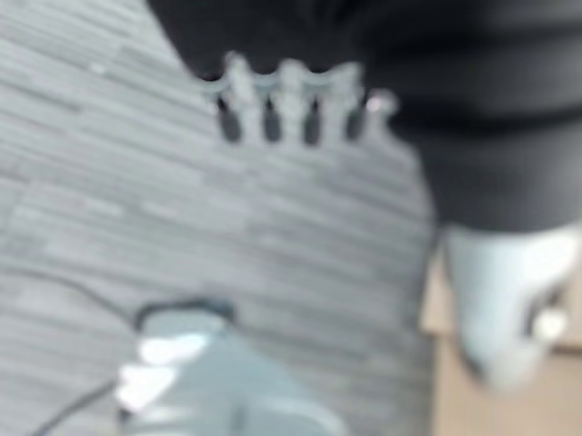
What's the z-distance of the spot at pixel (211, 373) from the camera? 24.2 cm.
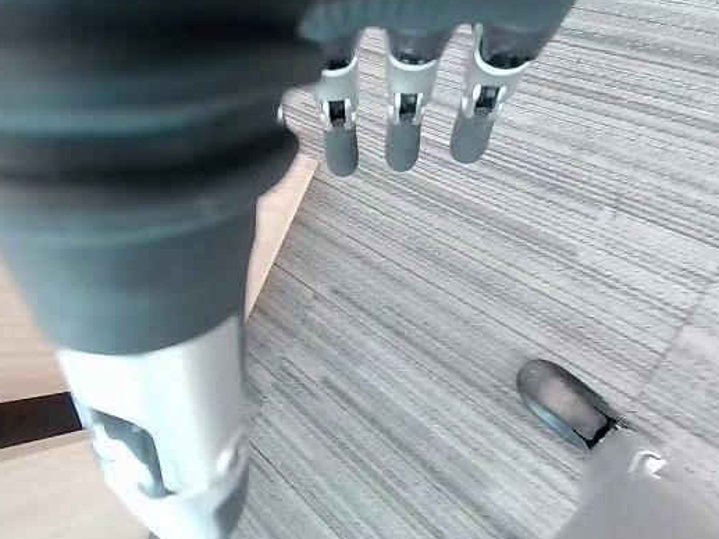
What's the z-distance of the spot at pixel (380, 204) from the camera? 69.3 cm.
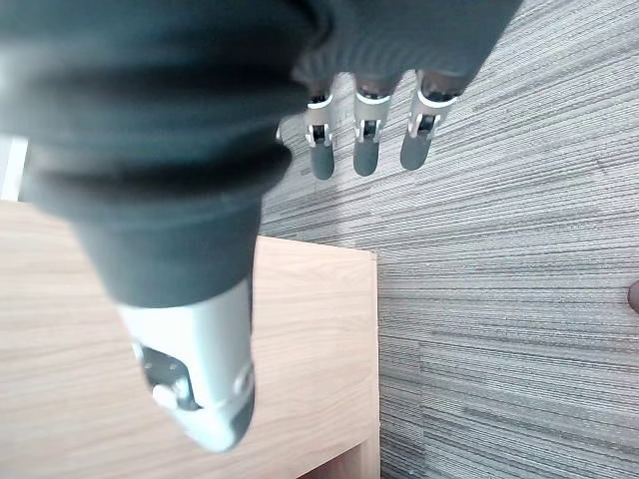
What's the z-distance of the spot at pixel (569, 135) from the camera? 51.8 cm.
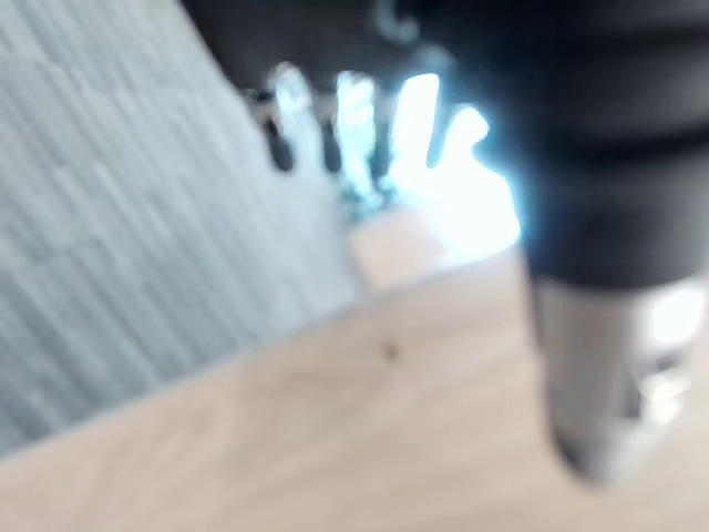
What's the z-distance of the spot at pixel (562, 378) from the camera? 8.5 cm.
